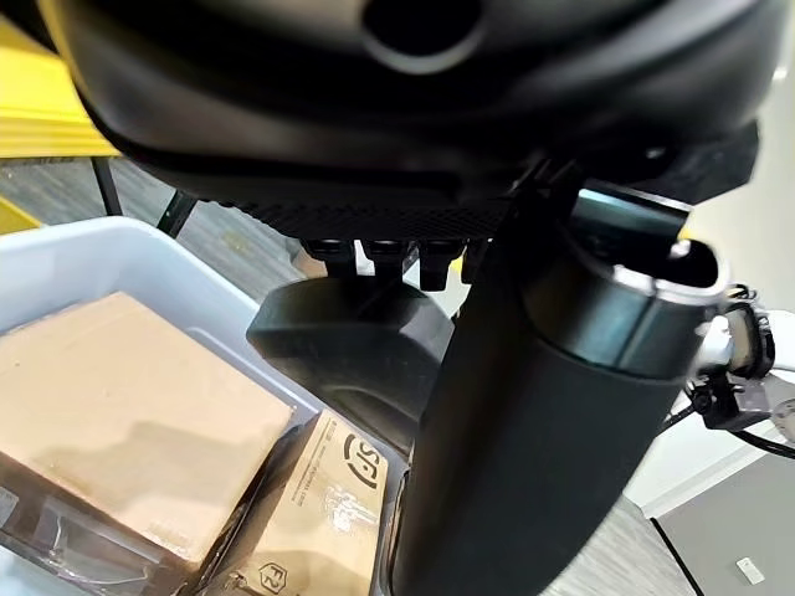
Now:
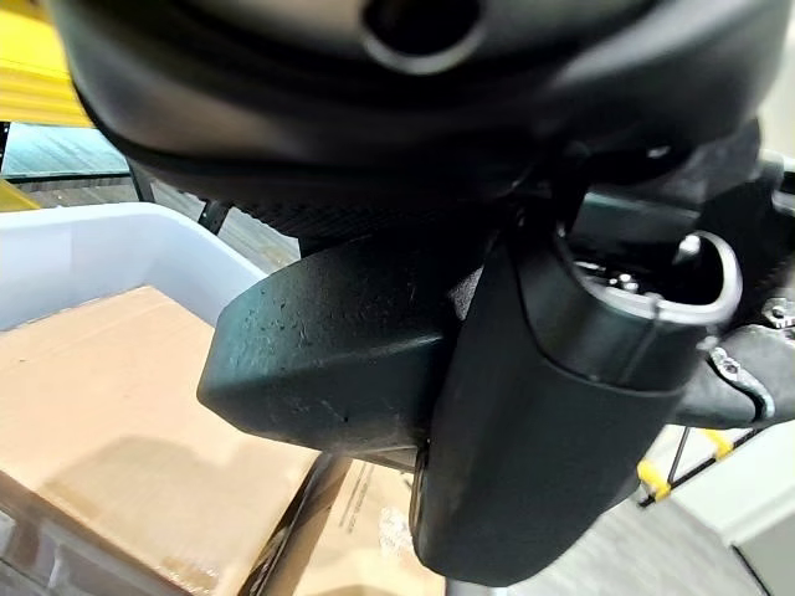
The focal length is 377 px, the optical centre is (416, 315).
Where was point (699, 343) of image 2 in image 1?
on the gripper
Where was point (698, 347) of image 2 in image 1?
on the gripper
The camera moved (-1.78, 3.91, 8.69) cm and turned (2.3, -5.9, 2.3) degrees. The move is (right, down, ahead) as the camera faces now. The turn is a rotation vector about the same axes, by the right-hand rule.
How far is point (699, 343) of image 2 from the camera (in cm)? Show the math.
In image 1: it moves with the camera, so can't triangulate
Depth ~ 5.1 cm
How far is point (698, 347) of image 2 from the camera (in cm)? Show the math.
In image 1: it moves with the camera, so can't triangulate
Depth ~ 5.1 cm
